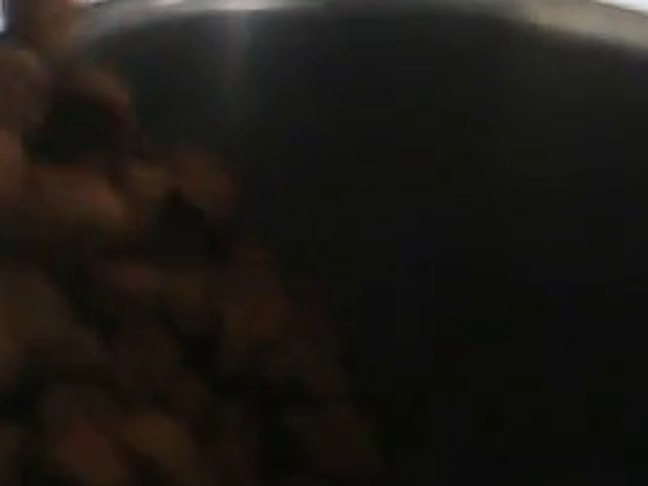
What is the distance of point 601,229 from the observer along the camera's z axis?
0.387ft

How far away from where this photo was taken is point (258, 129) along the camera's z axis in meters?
0.121

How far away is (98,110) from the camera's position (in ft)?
0.359

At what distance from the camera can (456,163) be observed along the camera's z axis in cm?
12.1

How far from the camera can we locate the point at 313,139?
0.399 feet

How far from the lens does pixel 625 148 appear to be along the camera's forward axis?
11.4 centimetres

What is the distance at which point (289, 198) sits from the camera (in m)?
0.124

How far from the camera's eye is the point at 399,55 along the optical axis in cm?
11.8

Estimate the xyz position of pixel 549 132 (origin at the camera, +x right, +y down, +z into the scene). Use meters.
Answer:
(0.022, -0.011, 0.116)

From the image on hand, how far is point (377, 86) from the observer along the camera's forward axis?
0.119 metres
